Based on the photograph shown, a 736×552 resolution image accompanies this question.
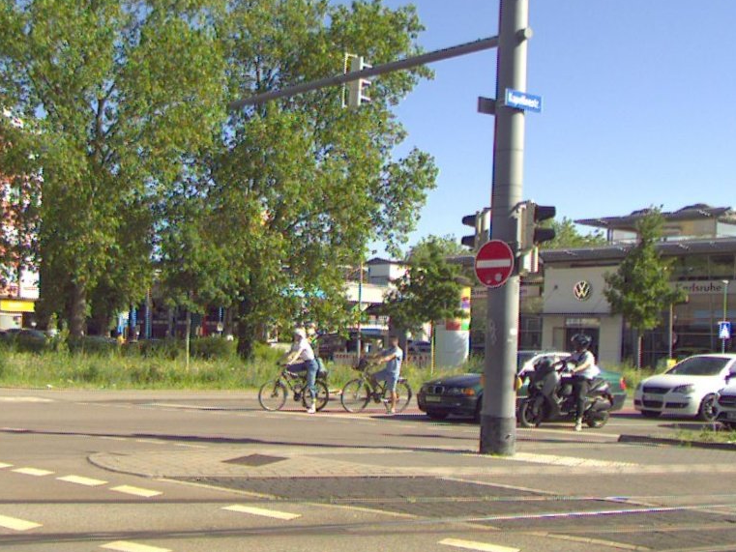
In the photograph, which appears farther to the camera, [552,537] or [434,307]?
[434,307]

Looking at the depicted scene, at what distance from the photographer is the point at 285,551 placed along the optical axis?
268 inches

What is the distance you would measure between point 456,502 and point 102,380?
18.6m

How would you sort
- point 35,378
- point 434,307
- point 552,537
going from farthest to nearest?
point 434,307 → point 35,378 → point 552,537

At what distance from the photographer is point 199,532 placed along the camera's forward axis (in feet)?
23.9

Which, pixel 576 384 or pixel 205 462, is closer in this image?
pixel 205 462

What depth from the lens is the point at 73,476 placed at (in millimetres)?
9442

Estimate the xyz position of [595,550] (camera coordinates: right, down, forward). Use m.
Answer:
(1.69, 2.02, 7.59)

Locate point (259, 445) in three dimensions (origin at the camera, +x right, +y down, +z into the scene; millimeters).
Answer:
(-1522, 2285, 13316)

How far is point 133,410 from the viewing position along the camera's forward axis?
775 inches

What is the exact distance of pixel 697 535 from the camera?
344 inches

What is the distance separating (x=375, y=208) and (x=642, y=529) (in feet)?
118

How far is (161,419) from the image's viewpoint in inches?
682

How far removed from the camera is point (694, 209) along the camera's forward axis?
218 feet

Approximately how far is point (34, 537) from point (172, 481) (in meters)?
2.86

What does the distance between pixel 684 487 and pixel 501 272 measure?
10.8 ft

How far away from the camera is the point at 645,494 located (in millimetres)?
10906

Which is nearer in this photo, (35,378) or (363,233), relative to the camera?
(35,378)

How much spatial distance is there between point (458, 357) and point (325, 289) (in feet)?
30.8

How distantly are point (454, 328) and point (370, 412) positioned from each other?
20196 millimetres

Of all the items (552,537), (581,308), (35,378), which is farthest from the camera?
(581,308)

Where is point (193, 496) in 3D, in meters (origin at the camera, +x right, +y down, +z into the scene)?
(-1.65, 2.02, 8.84)

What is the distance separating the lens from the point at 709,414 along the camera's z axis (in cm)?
1984
